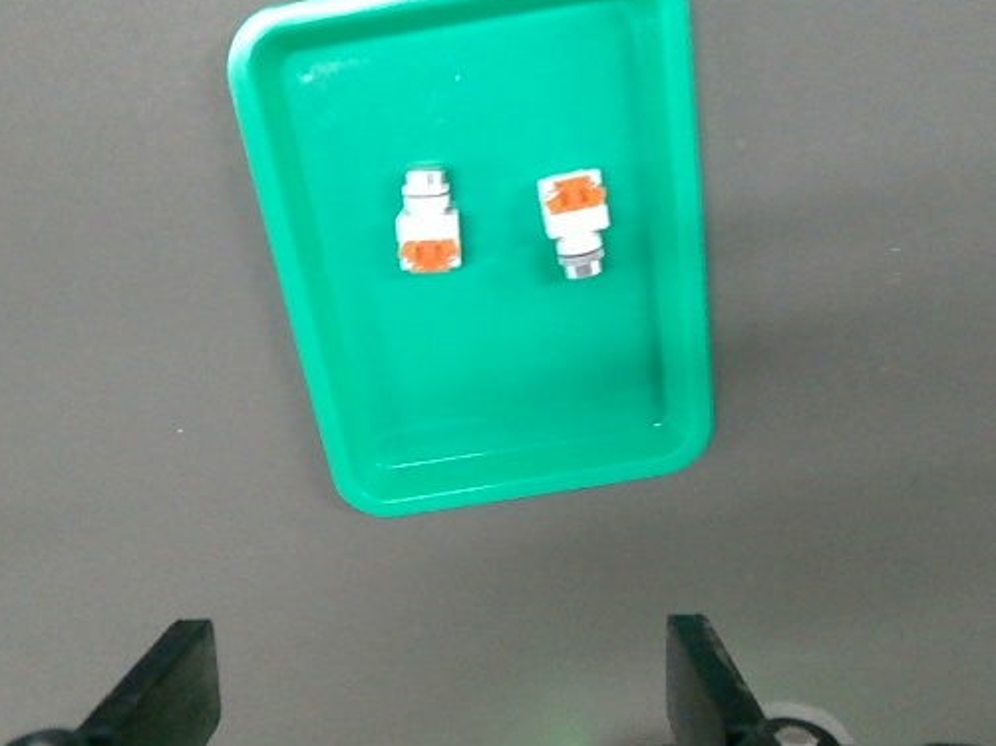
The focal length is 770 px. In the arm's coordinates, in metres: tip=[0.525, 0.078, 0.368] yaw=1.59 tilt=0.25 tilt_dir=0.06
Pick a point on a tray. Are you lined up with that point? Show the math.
Tray: at (466, 478)
Where the gripper would land: (469, 287)
Gap right in the picture ≈ -0.007 m
Gap up in the picture ≈ -0.134 m
Picture right, in the arm's axes = (cos(yaw), sin(yaw)) = (cos(1.59), sin(1.59)) = (-0.019, 1.000)
Picture up, in the arm's axes = (-sin(yaw), cos(yaw)) = (-1.000, -0.019)
Move = gap right * picture right + gap up * picture up = -0.007 * (-0.019, 1.000) + (-0.134) * (-1.000, -0.019) = (0.134, -0.004) m
Target = tip + move = (0.525, 0.078) + (0.134, -0.004) = (0.659, 0.074) m
Distance to move = sqrt(0.134^2 + (-0.004)^2) = 0.134 m
Lined up (within 0.02 m)? 0.134 >= 0.02, so no
